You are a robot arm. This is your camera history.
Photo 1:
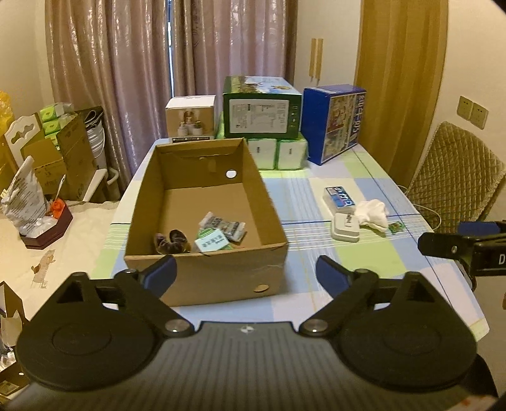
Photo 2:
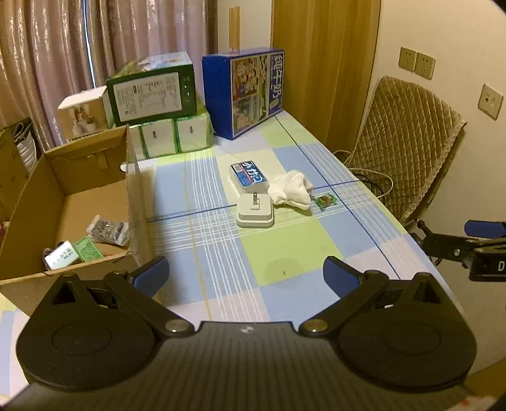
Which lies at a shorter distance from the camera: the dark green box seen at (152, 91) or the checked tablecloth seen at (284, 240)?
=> The checked tablecloth.
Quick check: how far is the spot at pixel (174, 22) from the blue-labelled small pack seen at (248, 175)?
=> 131.5 centimeters.
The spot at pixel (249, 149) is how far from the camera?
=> 59.2 centimeters.
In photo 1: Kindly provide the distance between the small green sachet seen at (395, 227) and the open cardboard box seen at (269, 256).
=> 38.7 centimeters.
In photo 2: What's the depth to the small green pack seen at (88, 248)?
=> 28.0 centimeters.
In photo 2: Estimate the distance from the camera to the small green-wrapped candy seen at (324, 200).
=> 43.6 centimeters.
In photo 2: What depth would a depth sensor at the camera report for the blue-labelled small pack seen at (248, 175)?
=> 45.5 centimeters.
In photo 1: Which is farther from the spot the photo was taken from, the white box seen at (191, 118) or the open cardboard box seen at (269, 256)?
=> The white box.
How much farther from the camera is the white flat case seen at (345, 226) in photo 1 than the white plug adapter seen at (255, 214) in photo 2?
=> 7.0 centimeters.
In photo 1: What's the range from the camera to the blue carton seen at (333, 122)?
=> 64.2 centimeters.
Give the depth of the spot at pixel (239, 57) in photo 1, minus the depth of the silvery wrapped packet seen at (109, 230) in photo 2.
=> 95.8 centimeters.
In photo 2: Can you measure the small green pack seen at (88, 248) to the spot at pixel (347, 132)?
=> 110.1 centimeters.
